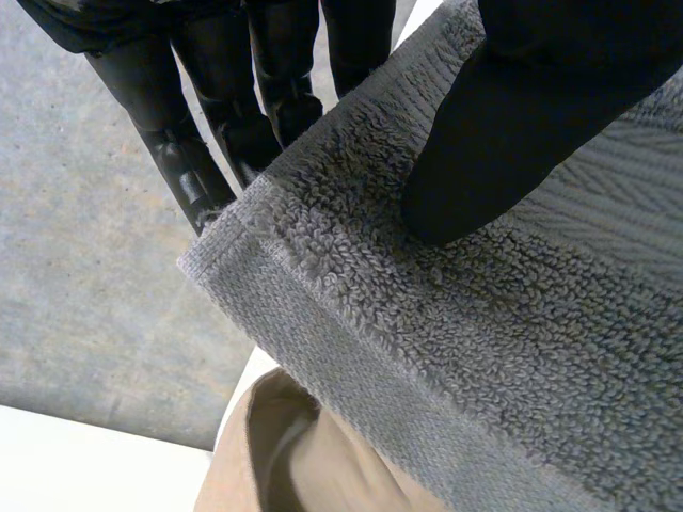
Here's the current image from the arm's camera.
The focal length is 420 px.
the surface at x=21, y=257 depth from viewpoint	474 millimeters
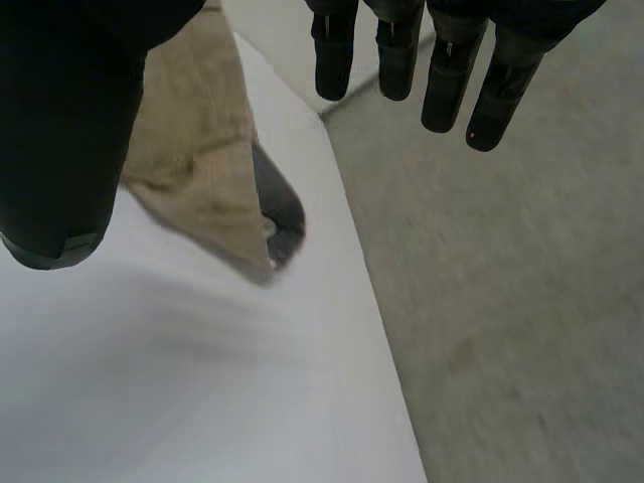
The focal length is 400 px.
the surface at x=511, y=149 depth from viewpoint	627 millimeters
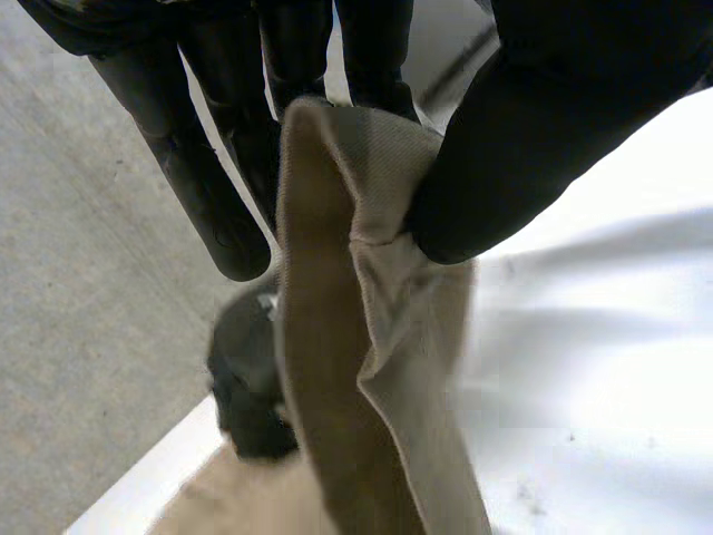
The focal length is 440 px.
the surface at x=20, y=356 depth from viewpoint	671 millimeters
